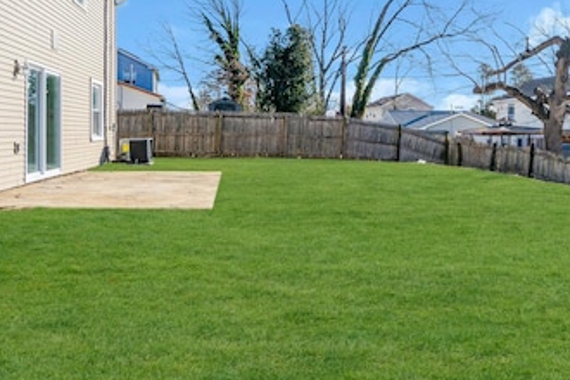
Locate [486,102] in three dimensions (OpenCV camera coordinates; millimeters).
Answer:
(15262, -6581, 45368)

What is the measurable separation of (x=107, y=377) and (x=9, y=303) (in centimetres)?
151

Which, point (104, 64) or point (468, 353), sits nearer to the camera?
point (468, 353)

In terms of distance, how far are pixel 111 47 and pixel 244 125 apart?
16.1 ft

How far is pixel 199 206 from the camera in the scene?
818 centimetres

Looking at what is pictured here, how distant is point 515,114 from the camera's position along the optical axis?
41.6 meters

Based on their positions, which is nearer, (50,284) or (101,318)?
(101,318)

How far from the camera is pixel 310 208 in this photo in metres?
8.03

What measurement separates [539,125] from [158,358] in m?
38.5

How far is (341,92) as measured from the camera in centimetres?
2930

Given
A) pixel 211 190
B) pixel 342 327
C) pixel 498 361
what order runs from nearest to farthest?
pixel 498 361 → pixel 342 327 → pixel 211 190

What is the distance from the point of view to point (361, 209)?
7.92 meters

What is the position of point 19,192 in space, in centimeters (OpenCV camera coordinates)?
(-374, -1, 968)

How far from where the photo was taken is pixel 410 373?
2.99 metres

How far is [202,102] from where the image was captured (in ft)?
114

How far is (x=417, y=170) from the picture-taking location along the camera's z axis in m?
14.8

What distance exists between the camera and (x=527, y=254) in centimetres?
544

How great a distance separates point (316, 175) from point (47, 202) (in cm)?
562

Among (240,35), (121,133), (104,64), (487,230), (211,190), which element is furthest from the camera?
(240,35)

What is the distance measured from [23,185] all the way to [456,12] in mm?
20062

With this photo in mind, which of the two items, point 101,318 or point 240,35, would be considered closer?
point 101,318

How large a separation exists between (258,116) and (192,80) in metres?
14.5

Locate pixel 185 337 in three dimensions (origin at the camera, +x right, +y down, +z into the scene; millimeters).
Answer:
(-515, 784, 3583)
